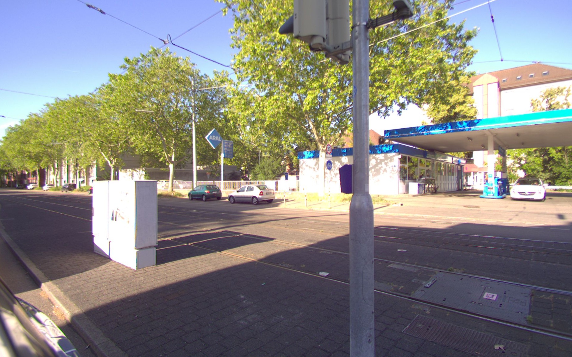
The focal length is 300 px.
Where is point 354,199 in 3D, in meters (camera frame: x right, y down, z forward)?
(4.86, 1.40, 19.67)

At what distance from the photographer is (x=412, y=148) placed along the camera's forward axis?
82.2 ft

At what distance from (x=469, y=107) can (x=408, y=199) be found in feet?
127

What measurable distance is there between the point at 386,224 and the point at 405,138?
15974mm

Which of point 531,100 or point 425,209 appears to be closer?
point 425,209

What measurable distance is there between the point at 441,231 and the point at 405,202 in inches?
446

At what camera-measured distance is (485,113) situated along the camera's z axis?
49.5 m

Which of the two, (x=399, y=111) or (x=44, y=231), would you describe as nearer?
(x=44, y=231)

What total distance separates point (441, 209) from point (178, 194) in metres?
25.1

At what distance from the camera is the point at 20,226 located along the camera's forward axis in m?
10.0

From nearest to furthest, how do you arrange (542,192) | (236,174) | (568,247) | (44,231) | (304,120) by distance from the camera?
1. (568,247)
2. (44,231)
3. (542,192)
4. (304,120)
5. (236,174)

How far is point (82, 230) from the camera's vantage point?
8.64 meters

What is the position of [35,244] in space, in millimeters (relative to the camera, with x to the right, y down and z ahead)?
(-5788, 1527, 6989)

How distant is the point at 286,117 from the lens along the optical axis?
20.1 meters

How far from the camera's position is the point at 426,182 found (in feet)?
81.9

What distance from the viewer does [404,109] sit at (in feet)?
61.8

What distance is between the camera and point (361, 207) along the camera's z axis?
17.4 m

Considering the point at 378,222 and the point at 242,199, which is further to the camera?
the point at 242,199

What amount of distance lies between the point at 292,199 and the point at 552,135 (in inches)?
791

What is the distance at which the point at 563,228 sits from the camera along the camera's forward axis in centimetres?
929

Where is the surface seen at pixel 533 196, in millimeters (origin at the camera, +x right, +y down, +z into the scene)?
(15358, 1104, 18146)

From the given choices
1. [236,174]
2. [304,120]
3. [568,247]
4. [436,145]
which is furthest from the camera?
[236,174]

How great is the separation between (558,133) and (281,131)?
19959 millimetres
